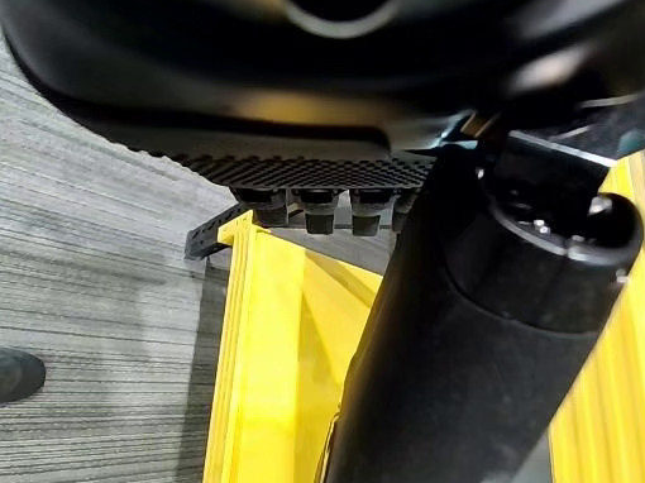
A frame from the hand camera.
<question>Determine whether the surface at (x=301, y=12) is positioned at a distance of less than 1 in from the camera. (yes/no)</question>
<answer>no</answer>
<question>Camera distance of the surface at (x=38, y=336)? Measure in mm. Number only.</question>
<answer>540</answer>
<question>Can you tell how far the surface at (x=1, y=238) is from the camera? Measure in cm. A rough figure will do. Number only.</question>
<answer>54</answer>
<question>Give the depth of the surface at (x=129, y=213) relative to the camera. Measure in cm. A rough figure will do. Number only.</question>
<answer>64</answer>
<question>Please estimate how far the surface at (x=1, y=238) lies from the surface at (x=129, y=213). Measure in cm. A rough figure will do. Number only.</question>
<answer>16</answer>
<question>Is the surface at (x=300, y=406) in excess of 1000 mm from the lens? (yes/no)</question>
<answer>no</answer>
